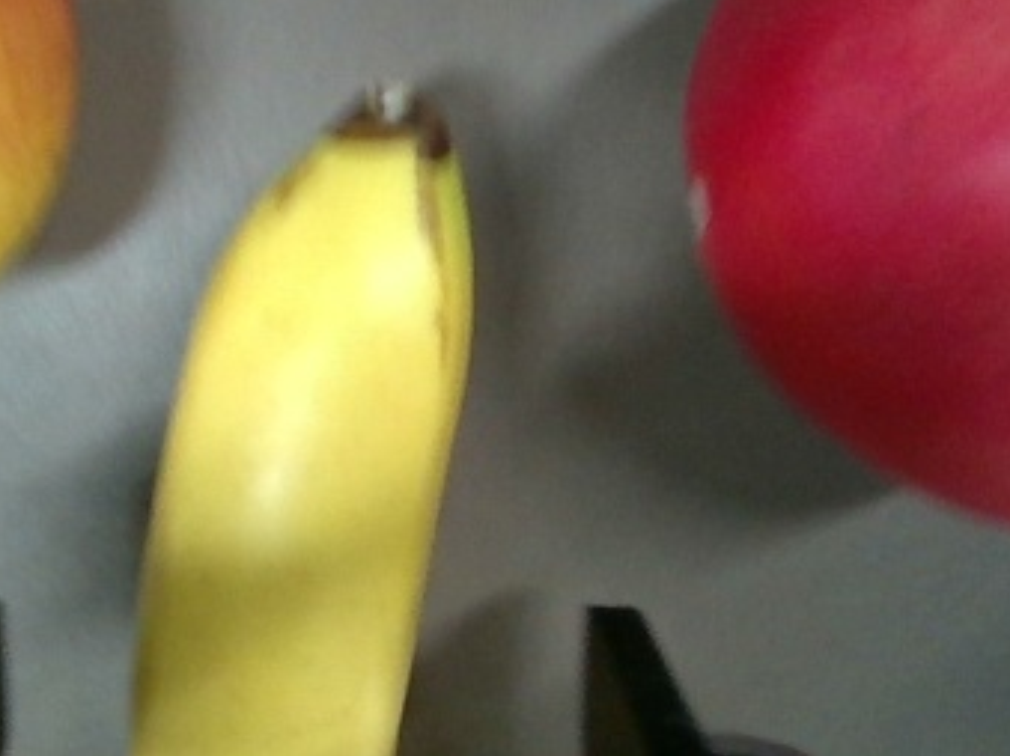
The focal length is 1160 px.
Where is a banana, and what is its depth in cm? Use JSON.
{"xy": [326, 367], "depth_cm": 13.2}
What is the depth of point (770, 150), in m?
0.111
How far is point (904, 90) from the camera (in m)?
0.099
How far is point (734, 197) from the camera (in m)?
0.118
